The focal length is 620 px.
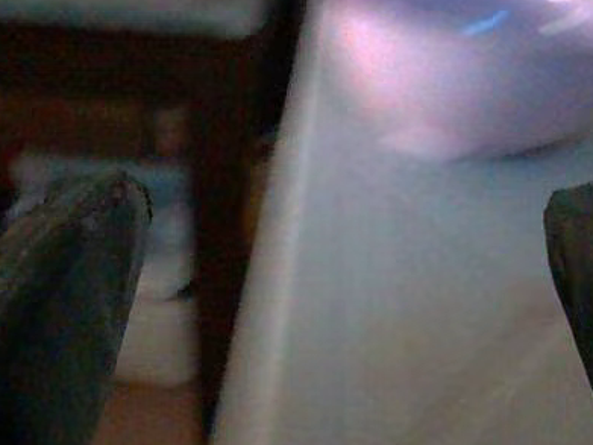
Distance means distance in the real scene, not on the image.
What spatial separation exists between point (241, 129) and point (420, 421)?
0.400 meters

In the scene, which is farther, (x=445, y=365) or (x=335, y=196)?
(x=335, y=196)

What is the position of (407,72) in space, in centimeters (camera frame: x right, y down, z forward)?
(4.2, -5.7, 22.8)

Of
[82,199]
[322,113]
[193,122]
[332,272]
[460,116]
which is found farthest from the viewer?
[193,122]

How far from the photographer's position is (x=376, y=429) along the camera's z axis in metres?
0.143

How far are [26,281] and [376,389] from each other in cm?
10.3

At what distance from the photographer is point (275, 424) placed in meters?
0.144

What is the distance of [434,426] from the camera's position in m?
0.143

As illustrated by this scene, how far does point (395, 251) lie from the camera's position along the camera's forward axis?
197 mm

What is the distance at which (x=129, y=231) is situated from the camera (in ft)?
0.299

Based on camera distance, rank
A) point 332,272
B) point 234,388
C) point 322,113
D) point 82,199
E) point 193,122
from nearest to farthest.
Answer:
point 82,199, point 234,388, point 332,272, point 322,113, point 193,122

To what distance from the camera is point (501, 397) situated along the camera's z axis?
148mm

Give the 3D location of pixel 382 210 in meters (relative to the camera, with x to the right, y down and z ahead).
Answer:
(0.030, -0.005, 0.215)

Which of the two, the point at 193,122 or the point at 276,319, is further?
the point at 193,122

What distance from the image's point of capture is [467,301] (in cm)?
17.6

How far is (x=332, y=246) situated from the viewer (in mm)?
199

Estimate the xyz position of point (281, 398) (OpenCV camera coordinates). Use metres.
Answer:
(-0.004, 0.042, 0.150)

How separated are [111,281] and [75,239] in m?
0.011

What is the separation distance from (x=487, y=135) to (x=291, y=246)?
3.61 inches

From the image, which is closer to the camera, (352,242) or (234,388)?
(234,388)

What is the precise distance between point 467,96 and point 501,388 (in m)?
0.113

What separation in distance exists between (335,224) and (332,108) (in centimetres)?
9.4

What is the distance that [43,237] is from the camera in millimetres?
74
